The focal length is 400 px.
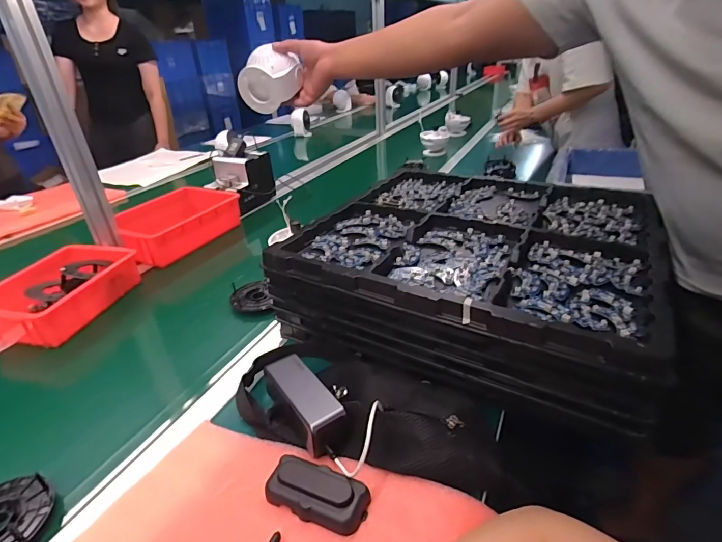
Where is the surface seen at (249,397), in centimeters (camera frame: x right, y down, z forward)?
(-14.7, 16.6, 52.9)

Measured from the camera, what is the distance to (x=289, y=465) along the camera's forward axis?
43.6 cm

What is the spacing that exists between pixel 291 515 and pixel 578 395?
333 millimetres

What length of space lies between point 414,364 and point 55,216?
3.988ft

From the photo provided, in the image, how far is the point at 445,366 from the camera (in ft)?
1.724

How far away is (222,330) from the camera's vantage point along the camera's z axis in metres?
1.131

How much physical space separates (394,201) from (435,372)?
0.409 meters

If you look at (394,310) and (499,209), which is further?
(499,209)

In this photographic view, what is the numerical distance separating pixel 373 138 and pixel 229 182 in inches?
42.49

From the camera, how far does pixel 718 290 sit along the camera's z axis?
608mm

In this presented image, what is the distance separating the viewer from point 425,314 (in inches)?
19.78

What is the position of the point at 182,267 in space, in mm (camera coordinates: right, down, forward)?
(-448, -8, 1006)

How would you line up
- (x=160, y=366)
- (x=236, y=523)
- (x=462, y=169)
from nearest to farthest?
(x=236, y=523) → (x=160, y=366) → (x=462, y=169)

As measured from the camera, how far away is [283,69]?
2.668 feet

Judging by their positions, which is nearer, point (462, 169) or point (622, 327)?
point (622, 327)

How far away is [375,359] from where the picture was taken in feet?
1.944

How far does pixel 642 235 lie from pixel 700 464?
23.39 inches

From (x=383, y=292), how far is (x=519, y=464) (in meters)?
0.992

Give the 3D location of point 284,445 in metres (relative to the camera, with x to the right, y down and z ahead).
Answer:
(-0.092, 0.209, 0.482)

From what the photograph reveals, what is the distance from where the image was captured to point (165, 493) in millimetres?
439

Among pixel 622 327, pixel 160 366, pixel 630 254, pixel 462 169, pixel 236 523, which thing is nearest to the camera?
pixel 236 523

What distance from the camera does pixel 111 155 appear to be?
2.055 metres

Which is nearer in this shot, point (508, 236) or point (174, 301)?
point (508, 236)
